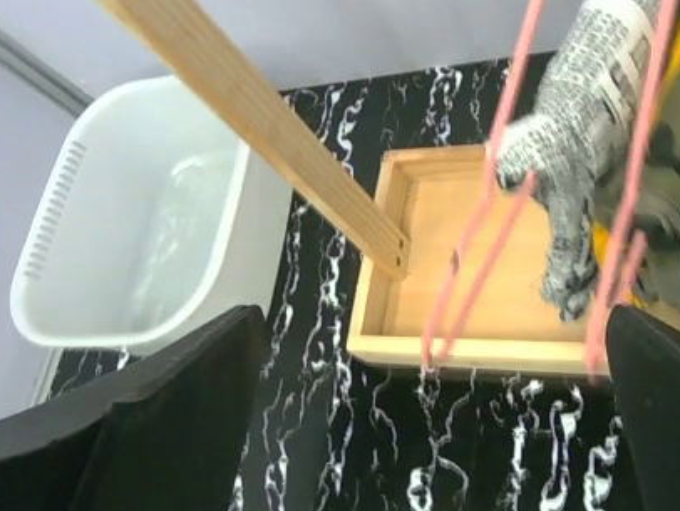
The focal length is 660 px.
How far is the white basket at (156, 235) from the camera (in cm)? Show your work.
Real size ≈ 29.6 cm
Edge pixels: (43, 198), (279, 245)
Apparent size = √((279 - 43)² + (245 - 198)²) = 241 px
Depth = focal length × real size / apparent size = 660 × 29.6 / 241 = 81.1 cm
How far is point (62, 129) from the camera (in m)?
0.986
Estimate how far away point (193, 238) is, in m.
0.878
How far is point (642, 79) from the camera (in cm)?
34.6
